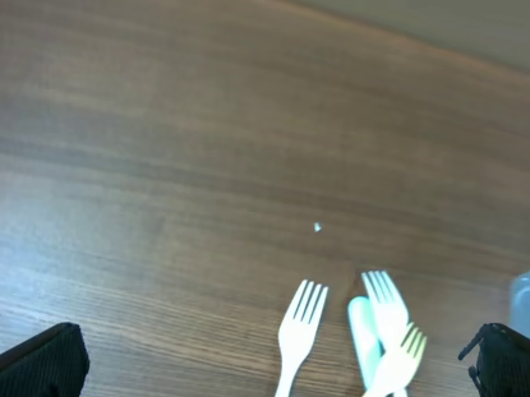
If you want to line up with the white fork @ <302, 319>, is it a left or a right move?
right
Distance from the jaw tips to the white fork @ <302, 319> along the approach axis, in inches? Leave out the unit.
7.0
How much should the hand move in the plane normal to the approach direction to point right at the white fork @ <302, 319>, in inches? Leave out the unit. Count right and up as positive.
0.6, -6.1
